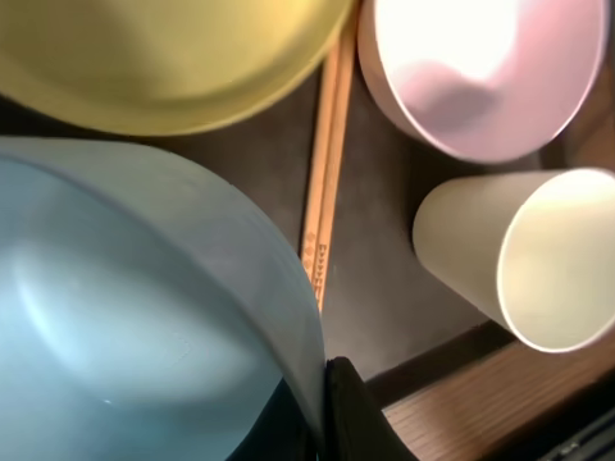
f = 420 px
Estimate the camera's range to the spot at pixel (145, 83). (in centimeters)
It's about 18.2 centimeters away.
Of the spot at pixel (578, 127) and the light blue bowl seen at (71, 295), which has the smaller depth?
the light blue bowl seen at (71, 295)
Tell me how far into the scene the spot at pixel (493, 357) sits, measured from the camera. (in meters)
I'd estimate 0.270 meters.
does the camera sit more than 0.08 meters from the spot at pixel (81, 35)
yes
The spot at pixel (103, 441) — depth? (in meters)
Maybe 0.129 meters.
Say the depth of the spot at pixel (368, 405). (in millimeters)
Somewhere near 68 millimeters.
